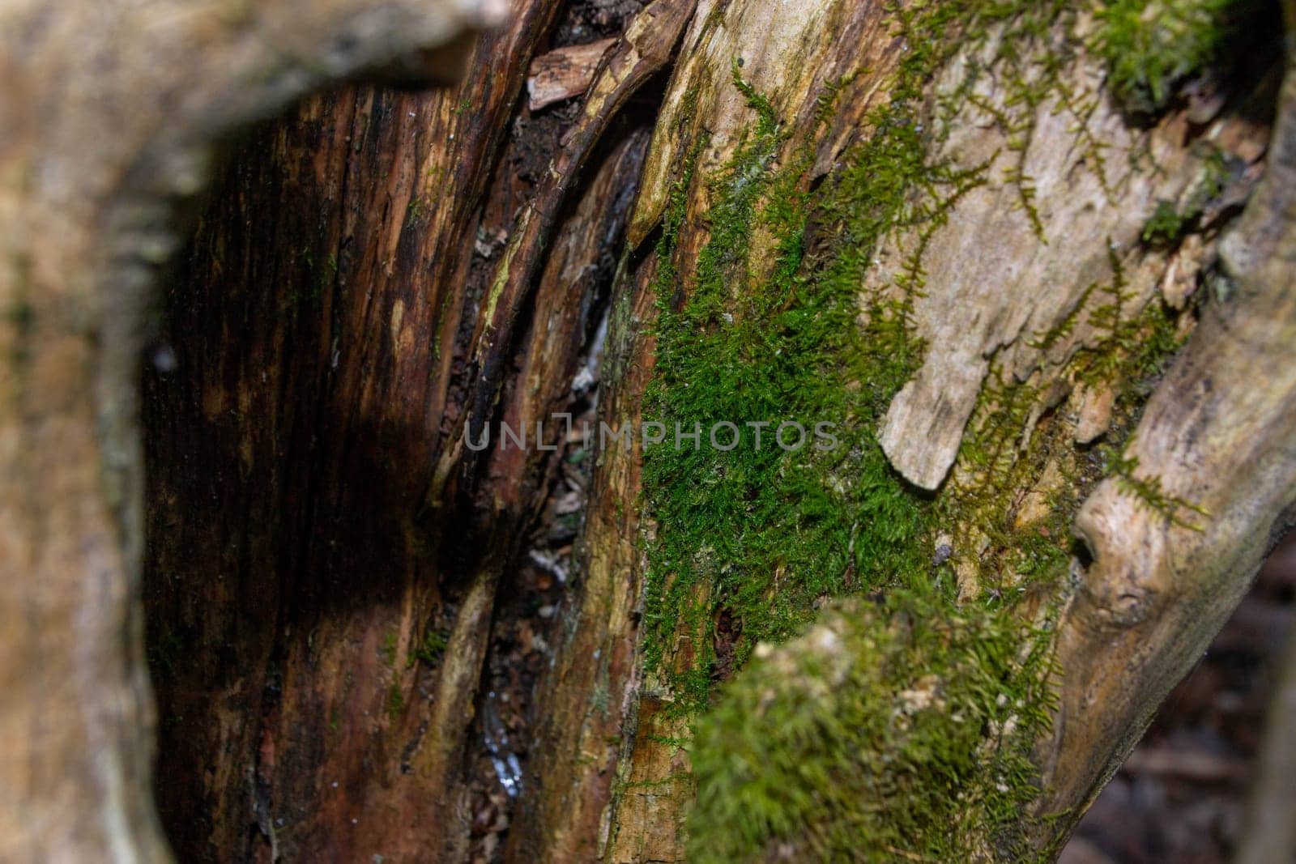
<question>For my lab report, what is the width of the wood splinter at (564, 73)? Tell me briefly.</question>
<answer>The width across the wood splinter at (564, 73) works out to 1.5 centimeters.</answer>
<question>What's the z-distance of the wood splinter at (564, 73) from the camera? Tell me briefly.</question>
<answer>The wood splinter at (564, 73) appears at a camera distance of 31.8 centimeters.</answer>
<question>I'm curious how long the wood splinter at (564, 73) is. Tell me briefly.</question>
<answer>The object referred to as the wood splinter at (564, 73) is roughly 3.0 centimeters long.</answer>
